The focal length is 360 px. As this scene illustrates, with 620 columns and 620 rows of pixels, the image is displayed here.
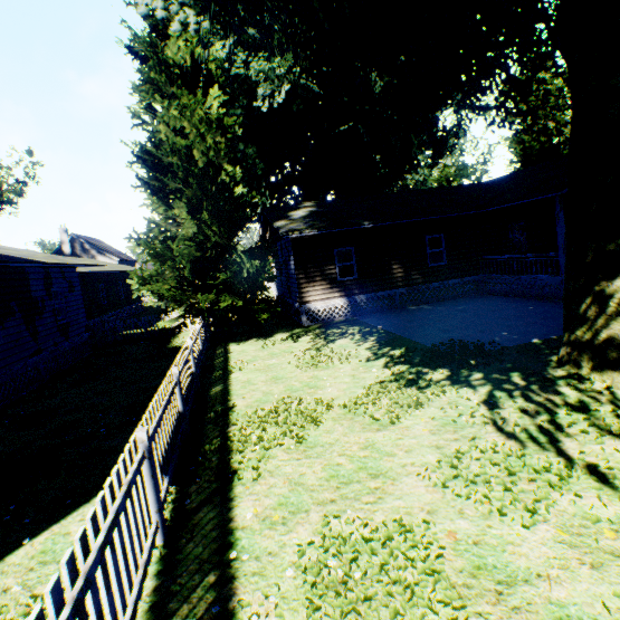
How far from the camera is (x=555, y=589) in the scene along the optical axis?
3.52m

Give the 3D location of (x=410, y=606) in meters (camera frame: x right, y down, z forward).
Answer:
(0.92, 2.73, 3.50)

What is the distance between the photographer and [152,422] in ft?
17.0

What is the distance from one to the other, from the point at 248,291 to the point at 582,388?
11833 millimetres

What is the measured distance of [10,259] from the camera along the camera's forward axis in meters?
10.6

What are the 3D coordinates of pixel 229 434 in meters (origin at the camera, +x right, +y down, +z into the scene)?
(-1.67, 2.52, 7.41)

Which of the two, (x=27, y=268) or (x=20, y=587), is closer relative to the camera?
(x=20, y=587)

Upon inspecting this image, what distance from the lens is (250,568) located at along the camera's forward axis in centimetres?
414

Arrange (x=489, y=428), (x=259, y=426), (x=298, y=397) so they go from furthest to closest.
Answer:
(x=298, y=397), (x=259, y=426), (x=489, y=428)

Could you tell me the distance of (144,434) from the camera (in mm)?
4454

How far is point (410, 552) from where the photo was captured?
4.10 m

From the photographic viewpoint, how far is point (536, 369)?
28.4 feet

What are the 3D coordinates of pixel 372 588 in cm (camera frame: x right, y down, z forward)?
(61, 276, 374)

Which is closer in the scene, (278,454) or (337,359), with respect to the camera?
(278,454)

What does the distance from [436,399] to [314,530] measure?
13.8ft

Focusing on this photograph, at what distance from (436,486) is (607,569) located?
1.82 metres

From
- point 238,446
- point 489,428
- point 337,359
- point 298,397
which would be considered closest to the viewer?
point 489,428

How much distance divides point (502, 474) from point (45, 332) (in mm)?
16210

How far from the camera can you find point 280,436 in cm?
704

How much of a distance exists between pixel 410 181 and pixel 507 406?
69.4 meters

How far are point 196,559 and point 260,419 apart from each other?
3.47m

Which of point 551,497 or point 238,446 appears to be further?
point 238,446

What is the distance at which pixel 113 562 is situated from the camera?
3257 millimetres
